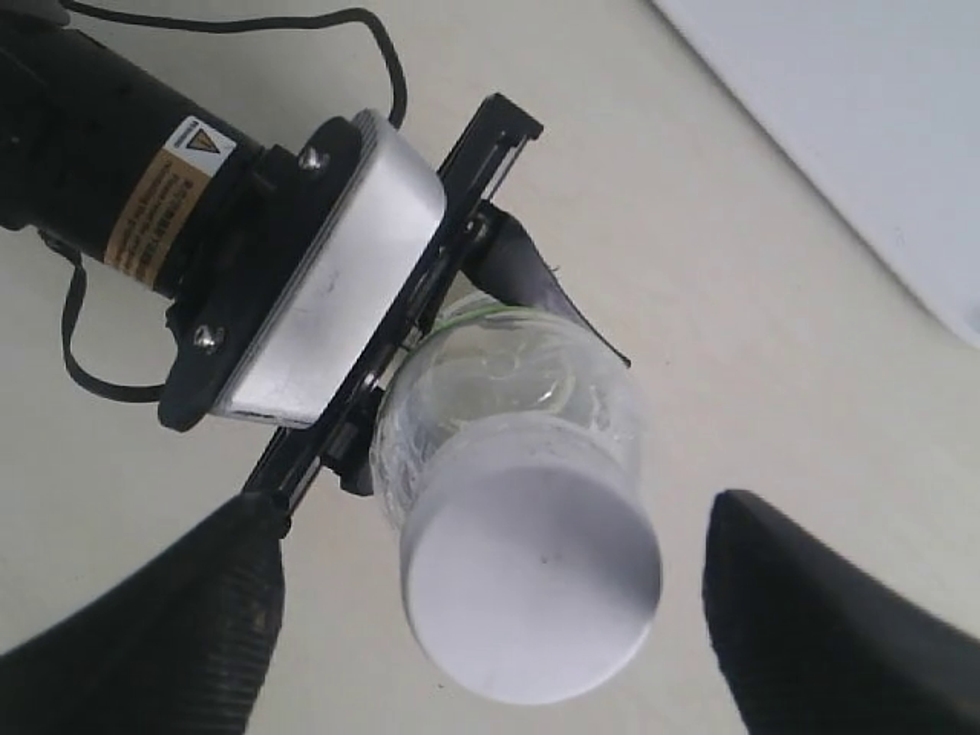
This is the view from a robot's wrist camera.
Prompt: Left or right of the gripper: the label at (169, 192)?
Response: That's left.

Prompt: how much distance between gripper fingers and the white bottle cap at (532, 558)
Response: 0.9 cm in a straight line.

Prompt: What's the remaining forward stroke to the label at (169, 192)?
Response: About 10.9 cm.

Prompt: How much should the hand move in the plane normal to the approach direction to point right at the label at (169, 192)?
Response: Go 8.8 cm left and 3.8 cm up.

